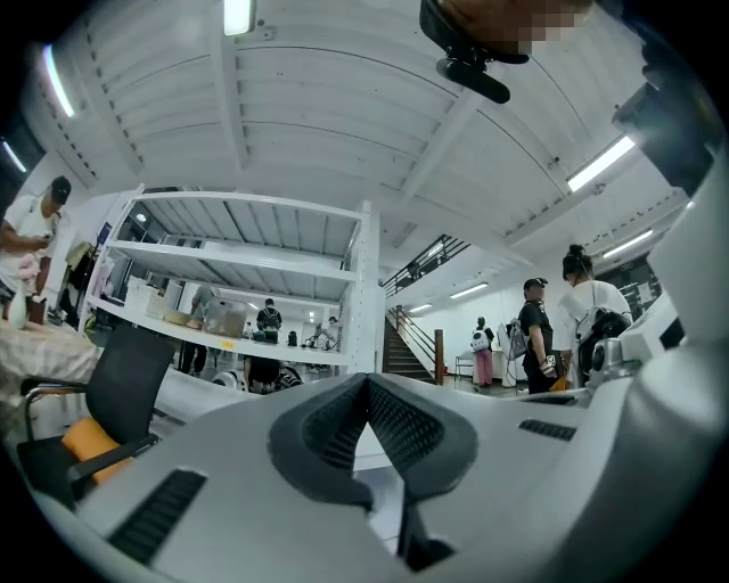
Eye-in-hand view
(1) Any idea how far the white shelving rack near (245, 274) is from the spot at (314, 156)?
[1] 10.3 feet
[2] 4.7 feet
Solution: [2] 4.7 feet
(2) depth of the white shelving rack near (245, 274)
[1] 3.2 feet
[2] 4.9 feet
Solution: [1] 3.2 feet
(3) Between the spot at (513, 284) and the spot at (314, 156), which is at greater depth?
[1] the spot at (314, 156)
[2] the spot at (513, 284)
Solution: [2] the spot at (513, 284)
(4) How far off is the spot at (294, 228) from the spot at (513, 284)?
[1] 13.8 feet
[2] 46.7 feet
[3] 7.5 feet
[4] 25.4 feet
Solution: [1] 13.8 feet
